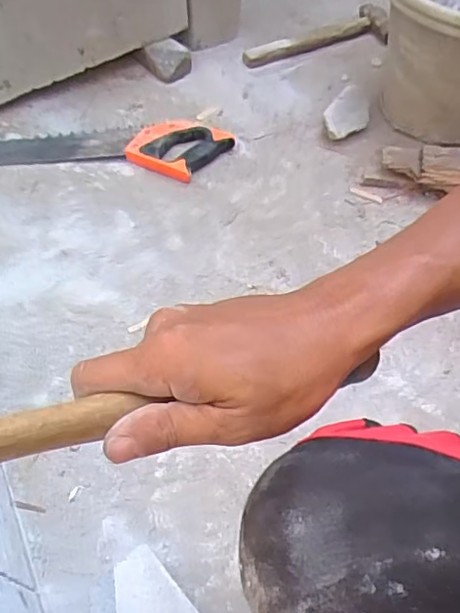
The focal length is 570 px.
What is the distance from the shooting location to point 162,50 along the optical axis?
1.064m

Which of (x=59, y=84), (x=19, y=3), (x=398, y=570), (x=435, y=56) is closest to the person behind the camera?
(x=398, y=570)

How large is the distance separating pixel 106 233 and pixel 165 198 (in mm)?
109

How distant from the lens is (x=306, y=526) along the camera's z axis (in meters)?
0.221

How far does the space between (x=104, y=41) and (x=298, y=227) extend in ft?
1.603

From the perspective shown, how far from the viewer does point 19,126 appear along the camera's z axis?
1001 mm

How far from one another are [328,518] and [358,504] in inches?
0.50

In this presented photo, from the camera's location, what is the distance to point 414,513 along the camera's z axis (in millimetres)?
214

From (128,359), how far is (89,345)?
49.2 centimetres

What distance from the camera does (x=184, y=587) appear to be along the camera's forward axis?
1.829 feet

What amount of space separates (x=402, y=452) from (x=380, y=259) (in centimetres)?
11.4

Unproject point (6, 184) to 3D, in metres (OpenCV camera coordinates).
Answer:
(-0.354, -0.190, 0.907)

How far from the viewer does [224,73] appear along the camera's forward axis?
1.143m

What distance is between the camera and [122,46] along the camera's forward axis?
1059mm

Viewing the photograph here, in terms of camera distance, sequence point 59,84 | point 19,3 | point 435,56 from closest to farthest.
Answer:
point 435,56 → point 19,3 → point 59,84

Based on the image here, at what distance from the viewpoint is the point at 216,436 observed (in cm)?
26.3

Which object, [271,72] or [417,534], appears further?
[271,72]

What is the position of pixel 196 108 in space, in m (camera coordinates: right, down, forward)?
(-0.062, -0.353, 1.068)

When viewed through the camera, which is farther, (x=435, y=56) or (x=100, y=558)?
(x=435, y=56)

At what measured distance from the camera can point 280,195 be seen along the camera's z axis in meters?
0.921

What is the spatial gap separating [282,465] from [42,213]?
0.745 meters

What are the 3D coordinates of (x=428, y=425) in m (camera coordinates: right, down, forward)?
(0.236, 0.142, 0.681)

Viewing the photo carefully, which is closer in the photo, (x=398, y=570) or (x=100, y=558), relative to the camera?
(x=398, y=570)
